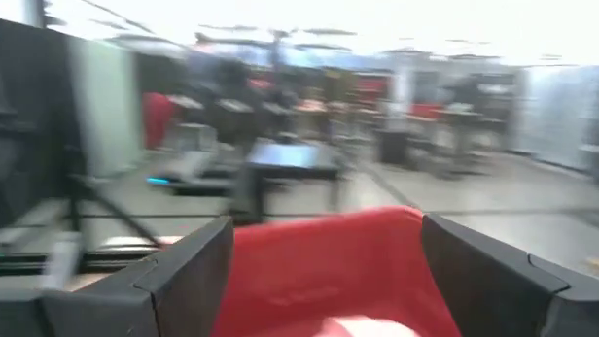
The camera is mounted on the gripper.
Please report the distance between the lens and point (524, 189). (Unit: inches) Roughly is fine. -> Around 152 inches.
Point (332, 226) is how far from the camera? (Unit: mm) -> Its depth is about 557 millimeters.
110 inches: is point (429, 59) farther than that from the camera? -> yes
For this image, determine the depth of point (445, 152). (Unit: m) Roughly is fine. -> I'd say 4.61 meters.
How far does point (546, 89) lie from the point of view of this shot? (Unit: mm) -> Approximately 4578 millimeters.
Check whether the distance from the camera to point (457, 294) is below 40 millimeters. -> no
